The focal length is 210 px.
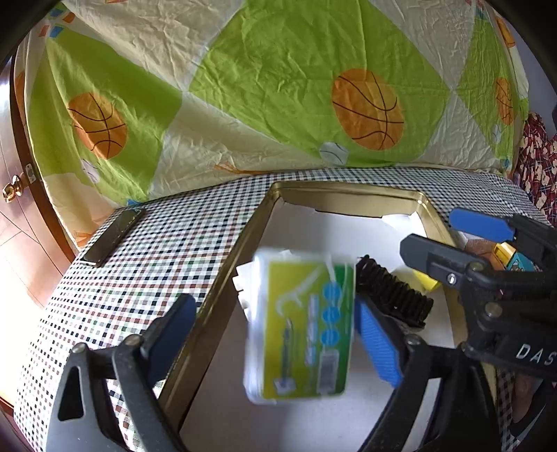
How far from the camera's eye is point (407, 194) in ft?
0.713

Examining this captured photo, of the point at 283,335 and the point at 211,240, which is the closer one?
the point at 283,335

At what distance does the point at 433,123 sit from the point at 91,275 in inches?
27.25

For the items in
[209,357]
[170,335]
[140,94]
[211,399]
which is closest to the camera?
[170,335]

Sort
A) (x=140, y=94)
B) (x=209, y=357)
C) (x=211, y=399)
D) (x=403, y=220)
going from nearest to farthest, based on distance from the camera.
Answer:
(x=211, y=399) < (x=209, y=357) < (x=403, y=220) < (x=140, y=94)

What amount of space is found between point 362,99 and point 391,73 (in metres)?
0.089

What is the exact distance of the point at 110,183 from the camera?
33.7 centimetres

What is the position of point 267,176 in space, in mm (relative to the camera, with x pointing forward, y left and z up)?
(400, 10, 118)

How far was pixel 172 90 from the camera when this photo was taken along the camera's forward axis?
0.269m

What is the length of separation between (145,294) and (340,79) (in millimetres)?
418

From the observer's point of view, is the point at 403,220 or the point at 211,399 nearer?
the point at 211,399

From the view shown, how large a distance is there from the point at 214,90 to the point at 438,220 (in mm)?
360

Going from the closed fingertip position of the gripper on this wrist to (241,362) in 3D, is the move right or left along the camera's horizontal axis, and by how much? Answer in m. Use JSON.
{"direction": "left", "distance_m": 0.022}

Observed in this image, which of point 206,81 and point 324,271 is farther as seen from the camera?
point 206,81

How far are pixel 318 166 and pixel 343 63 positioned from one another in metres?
0.211

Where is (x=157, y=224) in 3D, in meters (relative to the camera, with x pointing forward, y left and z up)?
(0.320, 0.193, 0.022)

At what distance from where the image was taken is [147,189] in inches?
14.00

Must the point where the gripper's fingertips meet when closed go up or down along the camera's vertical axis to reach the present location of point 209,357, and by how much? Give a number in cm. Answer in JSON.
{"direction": "down", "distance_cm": 5.2}

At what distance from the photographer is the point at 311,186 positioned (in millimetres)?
256

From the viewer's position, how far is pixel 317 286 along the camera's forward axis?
88mm

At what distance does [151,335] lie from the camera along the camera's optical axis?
0.227 ft

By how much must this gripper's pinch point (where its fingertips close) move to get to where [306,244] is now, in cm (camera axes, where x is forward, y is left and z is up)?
(9.5, -3.6, 2.8)

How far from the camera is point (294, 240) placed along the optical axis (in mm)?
229

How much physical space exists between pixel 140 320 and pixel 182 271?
7.6 cm

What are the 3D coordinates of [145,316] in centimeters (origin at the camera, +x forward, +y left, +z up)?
(17.9, 13.0, -8.1)

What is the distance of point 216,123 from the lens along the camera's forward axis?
12.70 inches

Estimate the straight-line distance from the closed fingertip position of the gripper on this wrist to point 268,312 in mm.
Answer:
46
